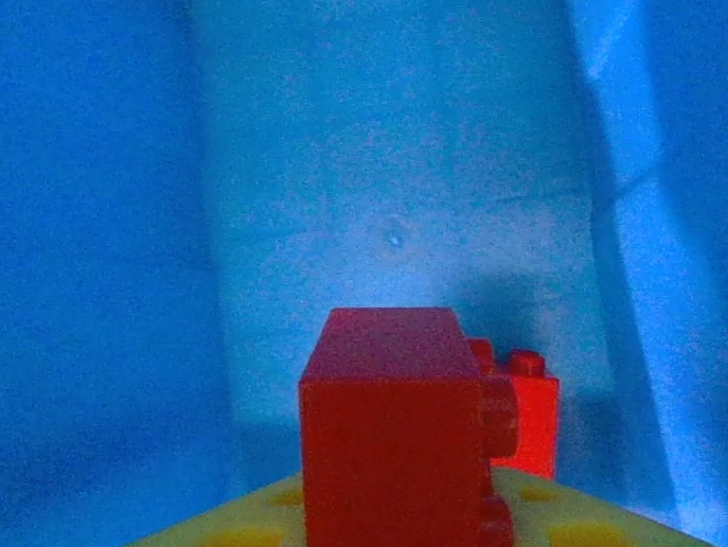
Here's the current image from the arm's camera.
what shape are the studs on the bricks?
short round cylinders
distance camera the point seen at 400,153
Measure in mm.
187 mm
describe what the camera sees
A red toy brick with studs on its side is close to the camera, above a yellow piece with openings at the bottom edge. Another red studded brick is partly hidden behind it. The surroundings are blue, with creases and shadows.
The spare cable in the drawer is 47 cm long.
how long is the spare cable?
47 cm
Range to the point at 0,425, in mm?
106 mm
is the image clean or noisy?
noisy and grainy
